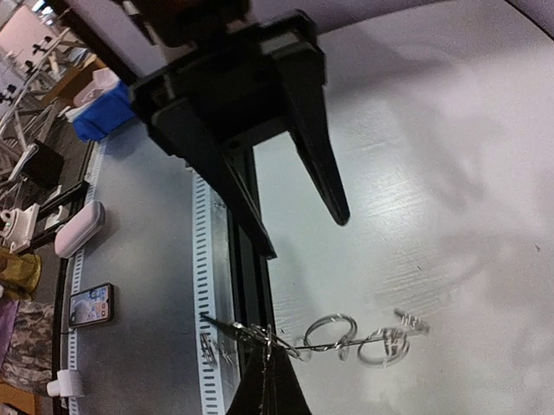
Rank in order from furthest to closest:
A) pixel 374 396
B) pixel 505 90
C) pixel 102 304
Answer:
pixel 102 304 > pixel 505 90 > pixel 374 396

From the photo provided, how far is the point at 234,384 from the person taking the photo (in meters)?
0.356

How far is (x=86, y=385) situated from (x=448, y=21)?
3.577 feet

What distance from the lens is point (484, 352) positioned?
25.5cm

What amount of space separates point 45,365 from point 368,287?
0.882m

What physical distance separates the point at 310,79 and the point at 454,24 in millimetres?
628

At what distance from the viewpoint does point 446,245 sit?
1.078ft

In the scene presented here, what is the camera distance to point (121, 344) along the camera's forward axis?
0.453 metres

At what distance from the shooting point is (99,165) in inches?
29.27

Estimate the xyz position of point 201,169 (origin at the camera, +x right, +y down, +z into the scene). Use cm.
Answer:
(-2.9, -1.6, 12.5)

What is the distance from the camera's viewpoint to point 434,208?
354 millimetres

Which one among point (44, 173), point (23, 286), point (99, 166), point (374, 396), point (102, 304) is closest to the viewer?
point (374, 396)

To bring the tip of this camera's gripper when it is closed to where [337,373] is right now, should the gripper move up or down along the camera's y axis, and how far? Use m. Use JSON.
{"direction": "down", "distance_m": 0.150}

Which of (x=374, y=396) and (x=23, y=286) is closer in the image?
(x=374, y=396)

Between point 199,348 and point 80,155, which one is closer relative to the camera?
point 199,348

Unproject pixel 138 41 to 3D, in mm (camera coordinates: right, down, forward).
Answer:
(-328, -418, 616)

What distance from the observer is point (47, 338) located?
0.650 m

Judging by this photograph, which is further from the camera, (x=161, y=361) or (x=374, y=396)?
(x=161, y=361)

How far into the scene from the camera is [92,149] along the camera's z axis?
0.817m

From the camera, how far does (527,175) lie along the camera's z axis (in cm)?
31.0

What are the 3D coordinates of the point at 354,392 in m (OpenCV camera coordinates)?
(0.101, 0.220, 0.298)

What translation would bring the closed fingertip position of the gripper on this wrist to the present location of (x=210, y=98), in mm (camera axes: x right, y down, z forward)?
(-28, -103, 36)

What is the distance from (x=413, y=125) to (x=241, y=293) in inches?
14.48

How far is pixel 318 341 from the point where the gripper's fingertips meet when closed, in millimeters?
283

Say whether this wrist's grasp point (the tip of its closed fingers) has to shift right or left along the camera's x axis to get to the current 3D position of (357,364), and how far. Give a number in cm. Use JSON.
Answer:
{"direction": "right", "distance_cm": 10.5}

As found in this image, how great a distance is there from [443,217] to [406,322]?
0.144 meters

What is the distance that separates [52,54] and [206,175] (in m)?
4.996
